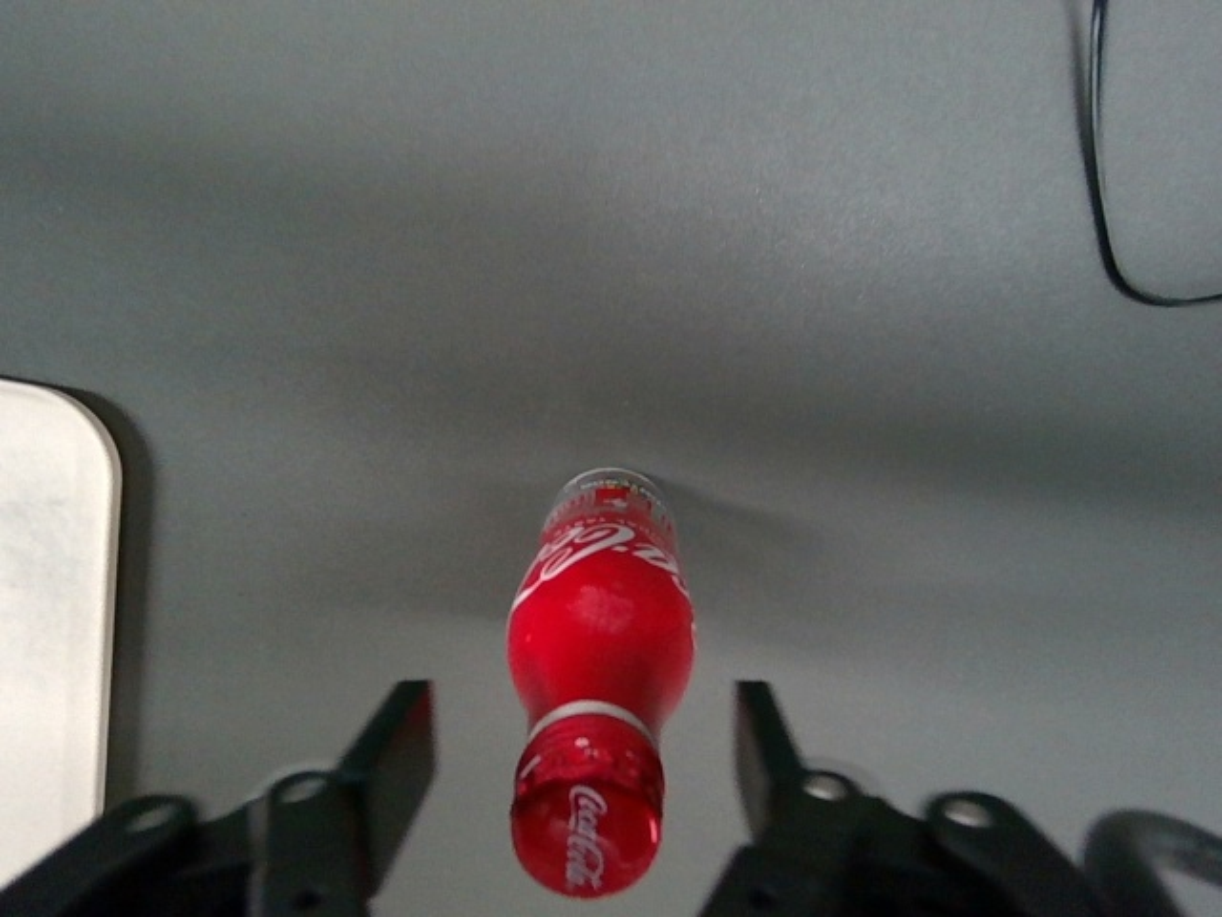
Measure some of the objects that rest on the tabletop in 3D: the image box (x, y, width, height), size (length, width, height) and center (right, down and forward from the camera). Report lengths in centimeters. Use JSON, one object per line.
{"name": "red coca-cola bottle", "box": [508, 470, 187, 428], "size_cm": [4.5, 3.8, 18.7], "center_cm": [-0.2, 3.8, 21.1]}

